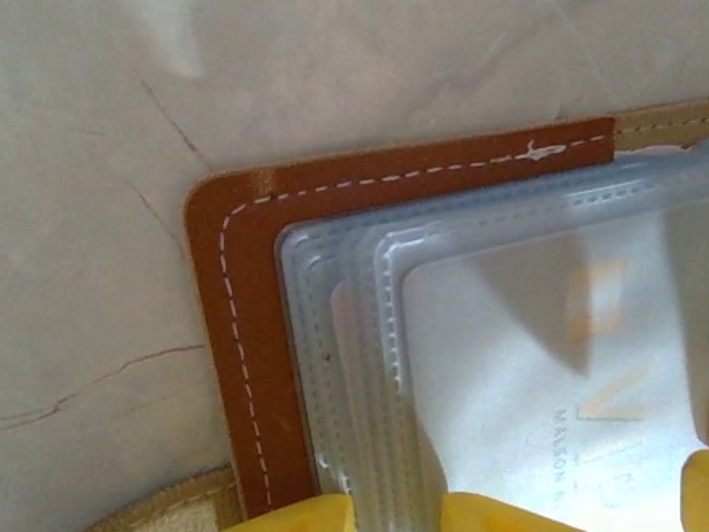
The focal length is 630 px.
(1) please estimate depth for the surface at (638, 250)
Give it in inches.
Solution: 3 inches.
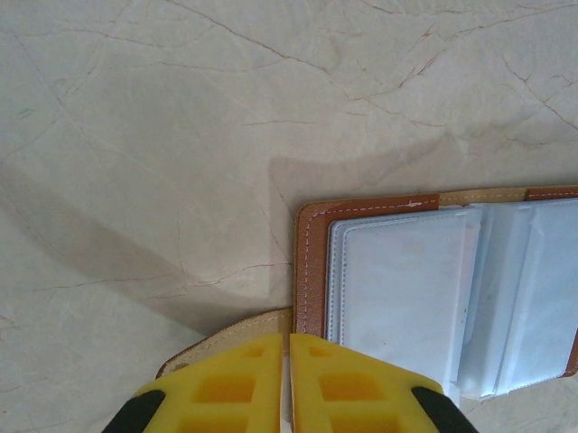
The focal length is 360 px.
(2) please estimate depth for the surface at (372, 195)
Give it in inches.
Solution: 5 inches.
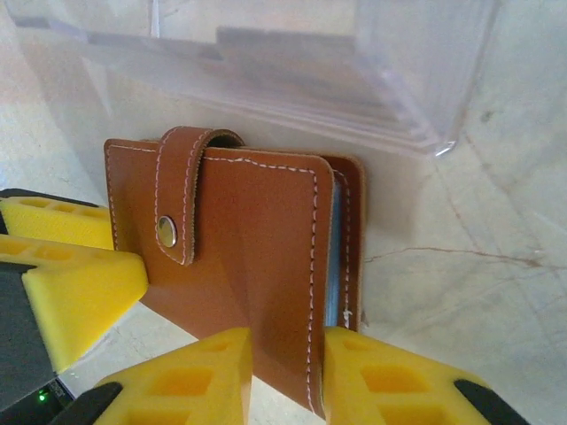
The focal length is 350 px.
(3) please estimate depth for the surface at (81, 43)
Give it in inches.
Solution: 6 inches.
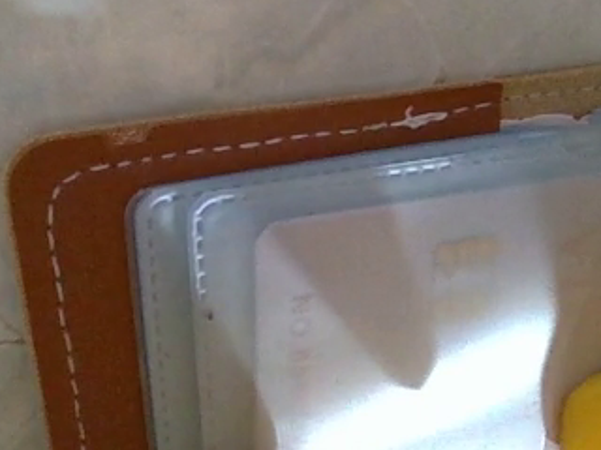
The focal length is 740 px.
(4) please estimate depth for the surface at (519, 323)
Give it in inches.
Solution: 4 inches.
